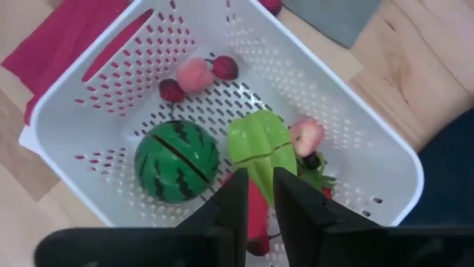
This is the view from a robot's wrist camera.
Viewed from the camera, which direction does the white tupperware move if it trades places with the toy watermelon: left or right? Left.
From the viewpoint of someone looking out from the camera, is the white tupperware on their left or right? Right.
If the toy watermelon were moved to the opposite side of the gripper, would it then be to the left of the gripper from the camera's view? No.
